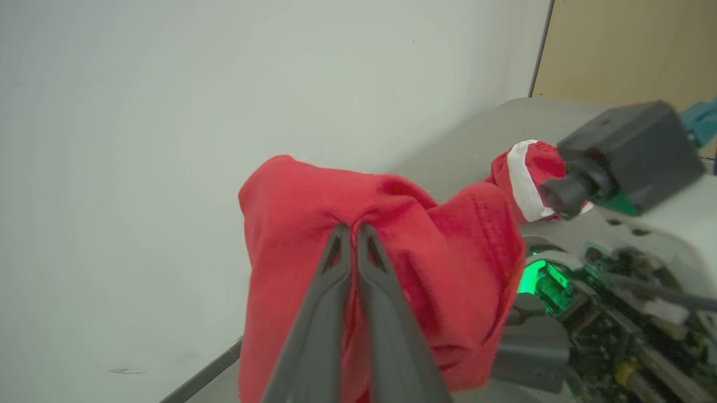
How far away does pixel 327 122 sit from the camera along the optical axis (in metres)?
0.592

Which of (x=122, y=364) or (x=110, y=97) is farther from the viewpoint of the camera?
(x=122, y=364)

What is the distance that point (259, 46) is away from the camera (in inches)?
17.10

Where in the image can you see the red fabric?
(391, 252)

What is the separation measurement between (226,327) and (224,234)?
0.230 m

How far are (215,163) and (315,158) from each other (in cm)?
21.2

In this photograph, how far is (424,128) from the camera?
887 mm

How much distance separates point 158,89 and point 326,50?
30.3 centimetres

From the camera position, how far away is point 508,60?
1.199 meters

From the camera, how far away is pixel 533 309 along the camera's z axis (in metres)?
0.119

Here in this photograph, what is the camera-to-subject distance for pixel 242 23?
0.405 meters

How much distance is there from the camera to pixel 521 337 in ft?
0.356

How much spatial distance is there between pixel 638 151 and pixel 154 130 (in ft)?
1.541

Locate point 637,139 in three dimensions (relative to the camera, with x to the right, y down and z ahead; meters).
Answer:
(0.089, -0.018, 0.083)

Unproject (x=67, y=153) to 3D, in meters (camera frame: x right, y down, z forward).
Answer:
(-0.342, -0.049, 0.307)

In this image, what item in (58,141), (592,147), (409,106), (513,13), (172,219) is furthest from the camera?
(513,13)

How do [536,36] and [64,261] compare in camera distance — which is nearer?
[64,261]

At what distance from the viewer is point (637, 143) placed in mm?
83
